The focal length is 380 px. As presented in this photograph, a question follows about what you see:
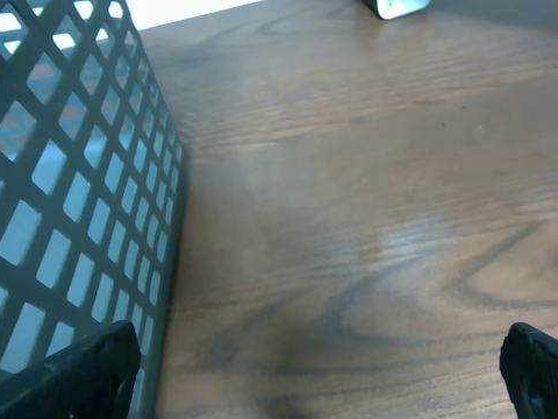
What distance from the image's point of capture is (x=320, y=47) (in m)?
0.521

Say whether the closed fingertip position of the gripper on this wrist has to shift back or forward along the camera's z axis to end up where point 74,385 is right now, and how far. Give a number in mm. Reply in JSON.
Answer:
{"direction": "back", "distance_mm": 19}

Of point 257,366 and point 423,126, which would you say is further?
point 423,126

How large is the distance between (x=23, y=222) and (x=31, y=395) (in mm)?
123

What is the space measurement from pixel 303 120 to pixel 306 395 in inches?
11.49

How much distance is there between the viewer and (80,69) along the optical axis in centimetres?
21.8

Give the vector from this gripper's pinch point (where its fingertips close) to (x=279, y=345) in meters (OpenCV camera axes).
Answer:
(-0.008, 0.073, 0.203)

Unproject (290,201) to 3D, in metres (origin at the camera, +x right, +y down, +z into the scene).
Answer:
(0.012, -0.007, 0.377)

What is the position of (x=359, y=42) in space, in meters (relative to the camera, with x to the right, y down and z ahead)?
(0.112, -0.230, 0.511)

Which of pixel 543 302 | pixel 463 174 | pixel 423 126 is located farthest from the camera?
pixel 423 126

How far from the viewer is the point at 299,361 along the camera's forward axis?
288 mm

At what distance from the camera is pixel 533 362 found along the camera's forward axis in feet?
0.251

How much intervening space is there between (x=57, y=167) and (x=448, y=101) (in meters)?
0.388

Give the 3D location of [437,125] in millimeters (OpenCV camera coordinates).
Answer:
(174, -93, 399)

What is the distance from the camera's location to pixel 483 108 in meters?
0.400

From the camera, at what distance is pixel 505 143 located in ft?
1.205

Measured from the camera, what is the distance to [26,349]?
16.2cm

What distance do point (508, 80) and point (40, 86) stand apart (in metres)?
0.456

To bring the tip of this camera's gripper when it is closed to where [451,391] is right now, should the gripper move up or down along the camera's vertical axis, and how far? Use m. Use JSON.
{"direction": "down", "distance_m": 0.095}

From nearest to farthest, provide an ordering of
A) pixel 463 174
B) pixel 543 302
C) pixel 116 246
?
pixel 116 246 → pixel 543 302 → pixel 463 174

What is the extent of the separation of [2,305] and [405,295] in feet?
0.844

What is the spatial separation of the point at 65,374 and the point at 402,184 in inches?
13.23

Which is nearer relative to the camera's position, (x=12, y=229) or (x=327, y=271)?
(x=12, y=229)

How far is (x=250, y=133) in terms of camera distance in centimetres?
44.5

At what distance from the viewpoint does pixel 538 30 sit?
0.460 m

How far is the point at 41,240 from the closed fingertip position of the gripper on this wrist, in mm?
140

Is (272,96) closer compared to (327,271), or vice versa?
(327,271)
